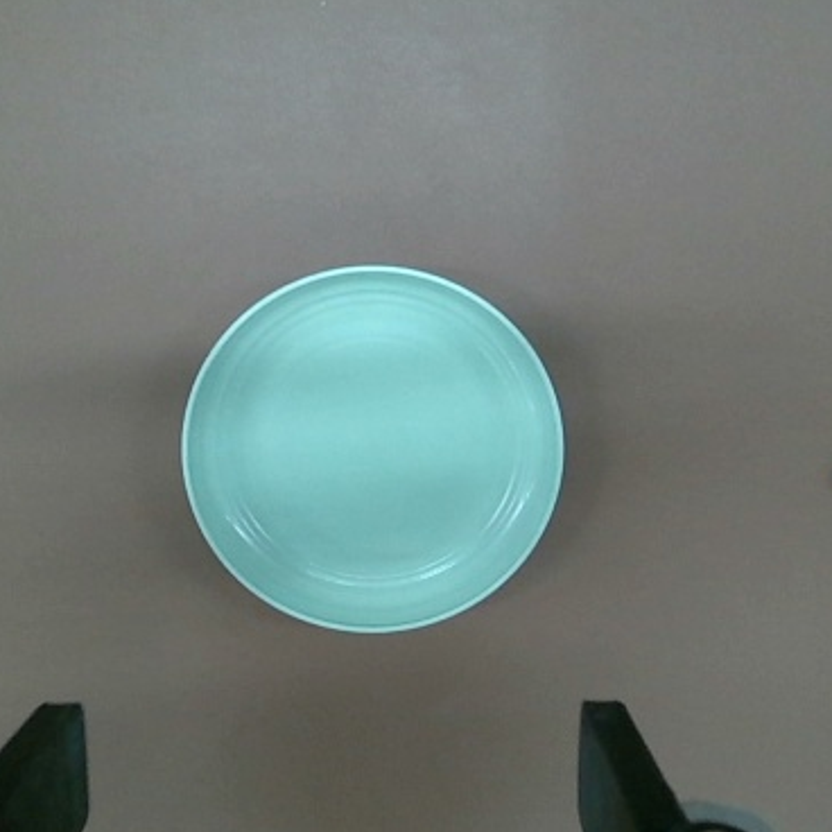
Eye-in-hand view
The range from the camera to the green plate is forty-seven centimetres.
The breadth of the green plate is about twenty centimetres.
